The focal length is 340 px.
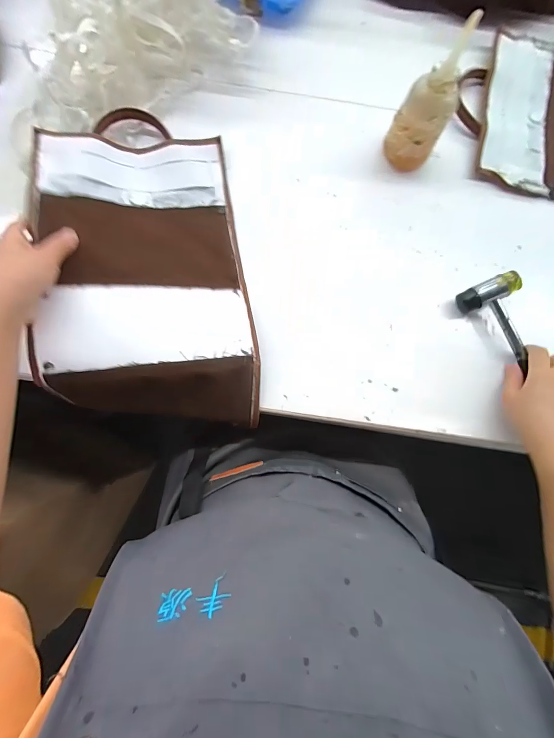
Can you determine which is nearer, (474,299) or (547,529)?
(547,529)

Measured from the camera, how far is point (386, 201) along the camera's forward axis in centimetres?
45.9

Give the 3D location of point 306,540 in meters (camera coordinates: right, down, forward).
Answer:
(0.019, 0.112, 0.225)

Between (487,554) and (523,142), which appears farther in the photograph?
(487,554)

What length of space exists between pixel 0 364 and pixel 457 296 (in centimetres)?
49.6

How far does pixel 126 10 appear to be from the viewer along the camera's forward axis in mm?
387

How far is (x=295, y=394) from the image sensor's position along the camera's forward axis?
41.2cm

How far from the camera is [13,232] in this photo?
31.7 cm

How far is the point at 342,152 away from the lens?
0.464 meters

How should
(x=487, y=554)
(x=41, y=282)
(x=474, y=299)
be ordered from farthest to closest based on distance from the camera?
(x=487, y=554)
(x=474, y=299)
(x=41, y=282)

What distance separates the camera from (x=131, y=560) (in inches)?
8.36

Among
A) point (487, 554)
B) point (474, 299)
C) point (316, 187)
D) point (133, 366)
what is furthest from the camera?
point (487, 554)

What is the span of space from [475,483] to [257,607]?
0.575 meters

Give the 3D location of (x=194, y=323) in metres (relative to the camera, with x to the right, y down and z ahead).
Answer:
(-0.093, -0.052, 0.379)

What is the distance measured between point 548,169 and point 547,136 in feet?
0.178

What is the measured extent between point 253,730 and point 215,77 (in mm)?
661

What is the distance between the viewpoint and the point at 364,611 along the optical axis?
0.180 metres

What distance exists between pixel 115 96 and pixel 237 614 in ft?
1.996

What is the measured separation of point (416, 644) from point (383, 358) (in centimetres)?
30.4

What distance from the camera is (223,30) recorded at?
0.444m

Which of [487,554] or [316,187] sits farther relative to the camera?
[487,554]

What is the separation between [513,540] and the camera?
550 mm

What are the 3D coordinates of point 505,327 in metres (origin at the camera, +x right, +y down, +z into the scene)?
(0.283, -0.053, 0.421)
